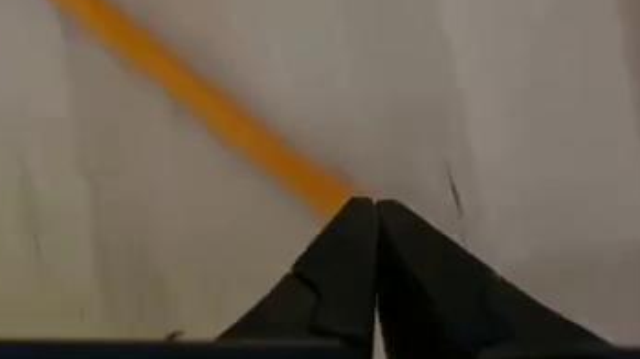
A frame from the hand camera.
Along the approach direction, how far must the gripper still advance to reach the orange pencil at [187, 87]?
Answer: about 1.4 in
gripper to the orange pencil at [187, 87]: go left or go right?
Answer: left
